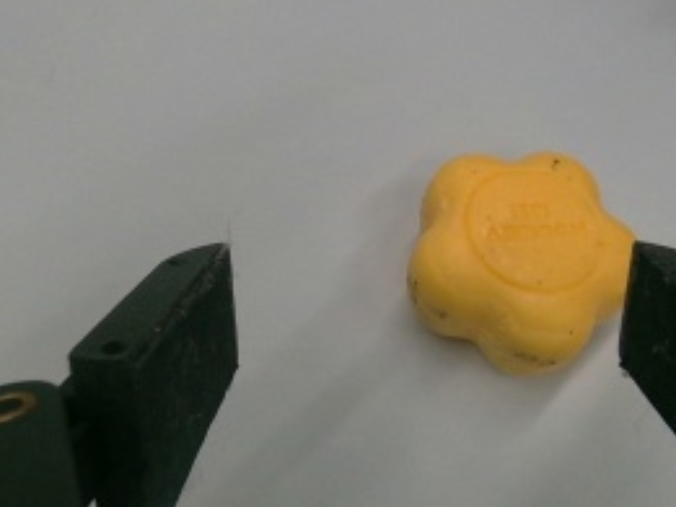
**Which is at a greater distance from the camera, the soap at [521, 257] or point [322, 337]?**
It's point [322, 337].

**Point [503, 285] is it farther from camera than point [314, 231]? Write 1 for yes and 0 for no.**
0

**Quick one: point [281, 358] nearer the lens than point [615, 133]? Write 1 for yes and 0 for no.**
1

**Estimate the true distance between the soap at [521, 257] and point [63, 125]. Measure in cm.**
About 16.6 cm.

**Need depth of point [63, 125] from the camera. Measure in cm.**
Depth: 20.6 cm.

